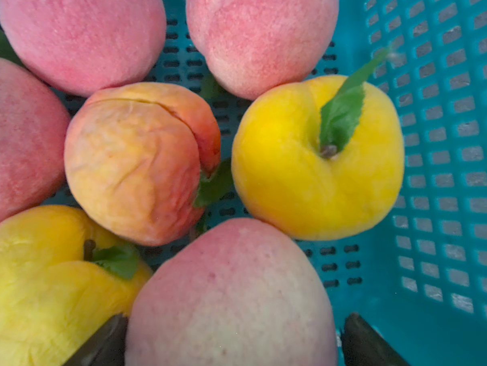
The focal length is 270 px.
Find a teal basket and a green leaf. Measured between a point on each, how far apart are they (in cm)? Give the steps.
Teal basket: at (486, 279), depth ≈ 11.6 cm
Green leaf: at (116, 259), depth ≈ 11.4 cm
Difference across the image ≈ 15.9 cm
Depth difference = 11.6 - 11.4 = 0.2 cm
Straight-line distance = √(difference across the image² + depth difference²) = √(15.9² + 0.2²) = 15.9 cm
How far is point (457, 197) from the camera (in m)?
0.12
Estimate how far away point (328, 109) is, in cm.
10.3
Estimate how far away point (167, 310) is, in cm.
7.9
